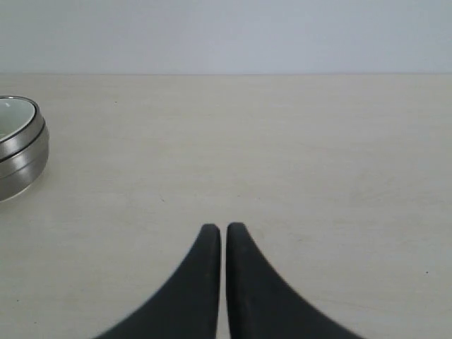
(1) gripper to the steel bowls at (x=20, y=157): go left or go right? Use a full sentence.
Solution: To reach the steel bowls at (x=20, y=157), the hand has to go left.
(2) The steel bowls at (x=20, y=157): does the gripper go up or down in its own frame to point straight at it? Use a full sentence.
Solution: In gripper coordinates, the vertical direction toward the steel bowls at (x=20, y=157) is down.
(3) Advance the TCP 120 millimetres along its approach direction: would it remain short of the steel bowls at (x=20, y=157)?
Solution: yes
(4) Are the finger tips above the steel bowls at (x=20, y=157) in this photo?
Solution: No.
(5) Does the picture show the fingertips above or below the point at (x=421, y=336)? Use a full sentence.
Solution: The fingertips appear above the point at (x=421, y=336) in the picture.
